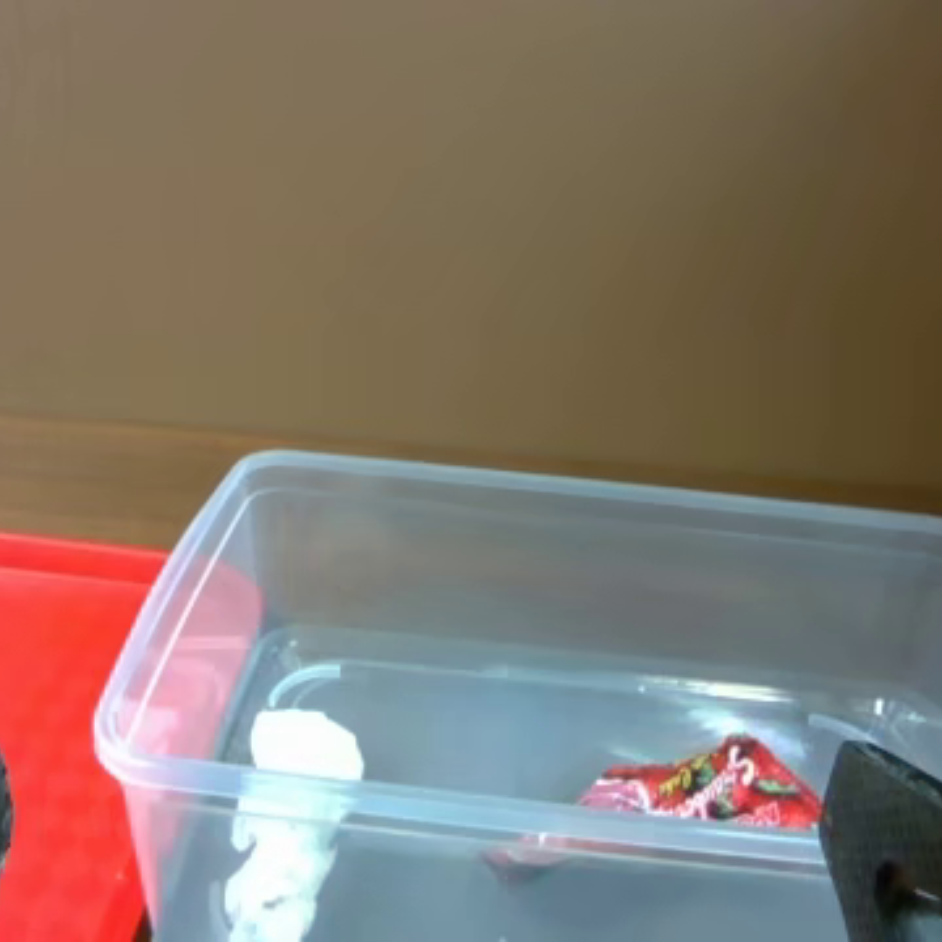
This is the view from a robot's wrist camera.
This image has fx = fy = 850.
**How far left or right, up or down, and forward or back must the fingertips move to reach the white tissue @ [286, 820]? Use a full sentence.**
The displacement from the fingertips to the white tissue @ [286, 820] in the end-effector frame is 3.1 centimetres to the left, 8.9 centimetres down and 7.6 centimetres forward.

